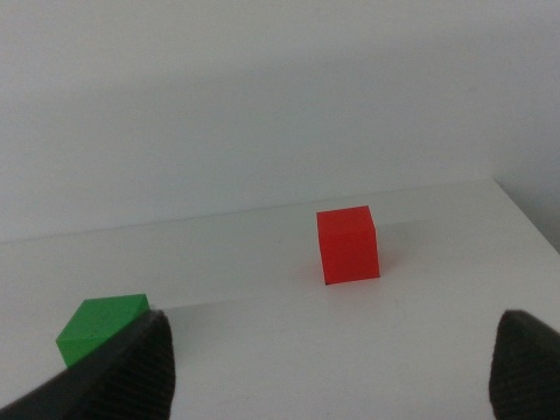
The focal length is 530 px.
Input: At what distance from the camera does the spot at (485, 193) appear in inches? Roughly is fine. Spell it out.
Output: twenty-four inches
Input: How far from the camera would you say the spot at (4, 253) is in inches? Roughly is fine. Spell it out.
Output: twenty-six inches
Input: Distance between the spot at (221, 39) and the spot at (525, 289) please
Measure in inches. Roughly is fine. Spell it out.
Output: fifteen inches
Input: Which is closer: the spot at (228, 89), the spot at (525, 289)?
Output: the spot at (525, 289)
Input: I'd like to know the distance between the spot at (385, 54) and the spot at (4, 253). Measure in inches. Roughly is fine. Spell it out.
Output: twenty inches
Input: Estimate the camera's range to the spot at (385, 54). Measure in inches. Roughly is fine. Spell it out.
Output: twenty-three inches
